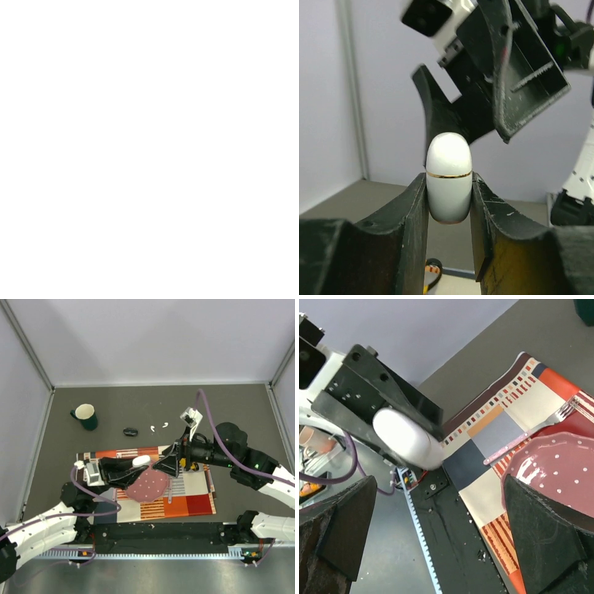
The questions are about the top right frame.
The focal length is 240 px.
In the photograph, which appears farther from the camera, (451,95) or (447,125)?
(451,95)

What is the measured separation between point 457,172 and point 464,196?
14mm

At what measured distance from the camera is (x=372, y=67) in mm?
892

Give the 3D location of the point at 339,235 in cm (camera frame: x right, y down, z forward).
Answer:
(-1.6, 1.3, 3.6)

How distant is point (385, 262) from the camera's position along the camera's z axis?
0.05 m

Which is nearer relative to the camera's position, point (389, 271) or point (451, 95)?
point (389, 271)

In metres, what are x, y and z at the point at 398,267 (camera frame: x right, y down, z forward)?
(-0.012, 0.030, 0.061)

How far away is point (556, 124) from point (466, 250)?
457mm

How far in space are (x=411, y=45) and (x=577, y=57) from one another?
636mm

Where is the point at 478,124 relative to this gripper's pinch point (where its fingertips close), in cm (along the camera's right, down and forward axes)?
(3.1, -4.3, 10.3)

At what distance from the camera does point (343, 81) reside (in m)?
0.90

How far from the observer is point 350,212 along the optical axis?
0.74 meters

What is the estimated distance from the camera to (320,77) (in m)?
0.80

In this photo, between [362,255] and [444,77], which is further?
[444,77]

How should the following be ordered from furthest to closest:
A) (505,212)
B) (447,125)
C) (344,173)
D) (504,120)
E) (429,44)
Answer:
(344,173) → (429,44) → (447,125) → (504,120) → (505,212)

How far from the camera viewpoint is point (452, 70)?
261 millimetres

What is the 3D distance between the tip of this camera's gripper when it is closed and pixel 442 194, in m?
0.03

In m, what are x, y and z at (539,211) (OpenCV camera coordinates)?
(0.278, 0.192, 0.712)

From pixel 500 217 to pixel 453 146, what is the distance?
0.174 ft

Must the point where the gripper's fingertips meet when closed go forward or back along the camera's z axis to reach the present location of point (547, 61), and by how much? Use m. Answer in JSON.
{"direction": "forward", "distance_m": 0.033}

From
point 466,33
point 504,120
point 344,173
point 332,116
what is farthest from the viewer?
point 344,173

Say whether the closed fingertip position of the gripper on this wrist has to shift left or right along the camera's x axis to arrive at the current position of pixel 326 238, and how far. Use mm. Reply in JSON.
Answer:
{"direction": "left", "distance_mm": 19}

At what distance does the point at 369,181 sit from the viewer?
967 millimetres

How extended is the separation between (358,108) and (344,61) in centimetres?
17.9

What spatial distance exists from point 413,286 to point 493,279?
3.1cm

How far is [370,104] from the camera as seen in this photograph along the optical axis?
94.0 cm

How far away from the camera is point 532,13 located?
0.840 ft
